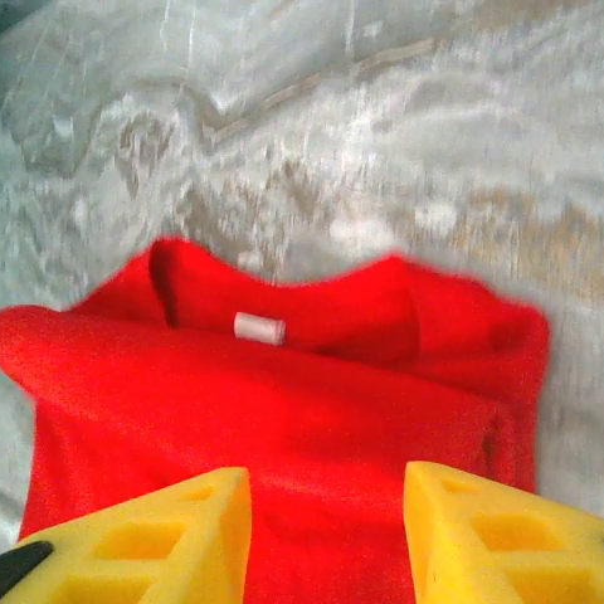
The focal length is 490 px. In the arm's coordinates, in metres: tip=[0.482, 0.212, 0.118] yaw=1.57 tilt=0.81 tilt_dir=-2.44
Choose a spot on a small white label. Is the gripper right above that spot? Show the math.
Small white label: at (254, 327)
Where the gripper would land: (455, 443)
Offset right in the picture ≈ -0.095 m
Offset up in the picture ≈ 0.043 m
Picture right, in the arm's axes = (cos(yaw), sin(yaw)) = (cos(1.57), sin(1.57)) = (0.001, 1.000)
Picture up, in the arm's axes = (-sin(yaw), cos(yaw)) = (-1.000, 0.001)
Move = offset right * picture right + offset up * picture up = -0.095 * (0.001, 1.000) + 0.043 * (-1.000, 0.001) = (-0.043, -0.095) m
Target = tip + move = (0.482, 0.212) + (-0.043, -0.095) = (0.439, 0.117) m
Length of the move = sqrt((-0.043)^2 + (-0.095)^2) = 0.104 m
Lined up (within 0.02 m)? 0.104 >= 0.02, so no
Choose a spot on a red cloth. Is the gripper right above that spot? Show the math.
Red cloth: at (403, 364)
Where the gripper would land: (455, 443)
Offset right in the picture ≈ -0.024 m
Offset up in the picture ≈ 0.025 m
Picture right, in the arm's axes = (cos(yaw), sin(yaw)) = (cos(1.57), sin(1.57)) = (0.001, 1.000)
Picture up, in the arm's axes = (-sin(yaw), cos(yaw)) = (-1.000, 0.001)
Move = offset right * picture right + offset up * picture up = -0.024 * (0.001, 1.000) + 0.025 * (-1.000, 0.001) = (-0.025, -0.024) m
Target = tip + move = (0.482, 0.212) + (-0.025, -0.024) = (0.457, 0.188) m
Length of the move = sqrt((-0.025)^2 + (-0.024)^2) = 0.035 m
Lined up (within 0.02 m)? 0.035 >= 0.02, so no
